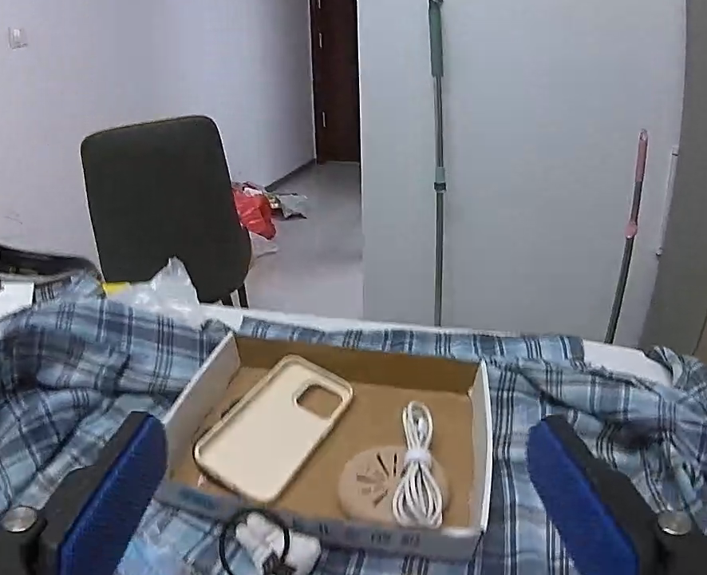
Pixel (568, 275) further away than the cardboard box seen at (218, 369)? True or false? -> true
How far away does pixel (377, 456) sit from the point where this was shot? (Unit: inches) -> 14.0 in
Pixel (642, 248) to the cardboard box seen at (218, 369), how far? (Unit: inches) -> 52.4 in
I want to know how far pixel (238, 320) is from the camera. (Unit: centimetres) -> 55.7 cm
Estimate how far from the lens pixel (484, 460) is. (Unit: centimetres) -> 32.7 cm
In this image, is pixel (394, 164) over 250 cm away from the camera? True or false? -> false
